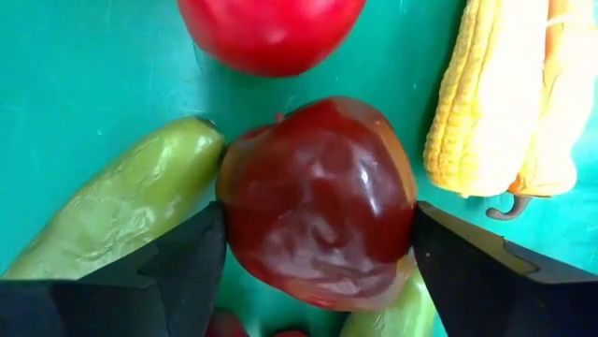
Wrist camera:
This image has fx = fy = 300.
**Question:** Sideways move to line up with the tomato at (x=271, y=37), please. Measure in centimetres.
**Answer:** Around 1.8 cm to the left.

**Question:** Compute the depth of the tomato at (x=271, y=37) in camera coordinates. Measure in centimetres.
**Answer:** That's 8.2 cm.

